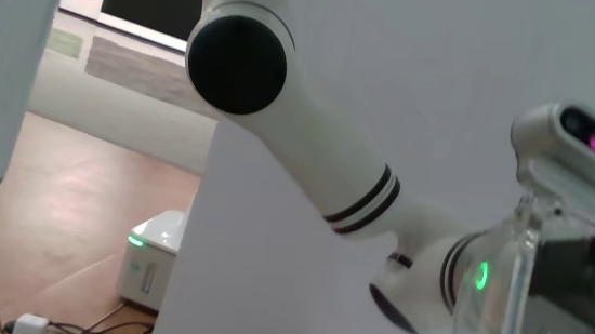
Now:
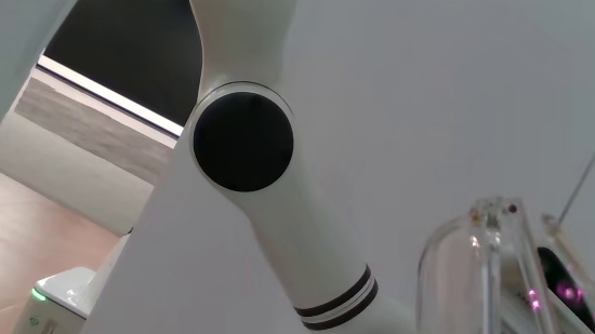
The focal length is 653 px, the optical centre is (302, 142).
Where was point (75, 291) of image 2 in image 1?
[168, 233]
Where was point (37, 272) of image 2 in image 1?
[131, 221]
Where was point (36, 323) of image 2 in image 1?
[137, 268]
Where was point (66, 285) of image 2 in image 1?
[160, 229]
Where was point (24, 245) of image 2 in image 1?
[115, 197]
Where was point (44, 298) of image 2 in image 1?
[142, 244]
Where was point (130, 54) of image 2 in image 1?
out of view
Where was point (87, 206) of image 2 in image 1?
[167, 153]
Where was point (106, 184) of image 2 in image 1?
[181, 129]
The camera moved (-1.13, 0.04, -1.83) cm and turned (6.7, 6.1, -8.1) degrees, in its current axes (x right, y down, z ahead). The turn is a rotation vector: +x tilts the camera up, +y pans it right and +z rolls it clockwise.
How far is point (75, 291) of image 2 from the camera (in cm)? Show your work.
Match in image 1: (168, 233)
Lens distortion: small
With the camera's turn undone = (168, 233) rotated by (-6.7, -6.1, 8.1) degrees = (72, 290)
Parallax in x = 72 - 75 = -3 px, too small to triangulate
Depth ≈ 209.3 cm
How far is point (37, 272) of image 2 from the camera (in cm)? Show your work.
Match in image 1: (131, 221)
Lens distortion: small
With the camera's turn undone = (131, 221) rotated by (-6.7, -6.1, 8.1) degrees = (35, 272)
Parallax in x = 35 - 37 = -2 px, too small to triangulate
Depth ≈ 271.9 cm
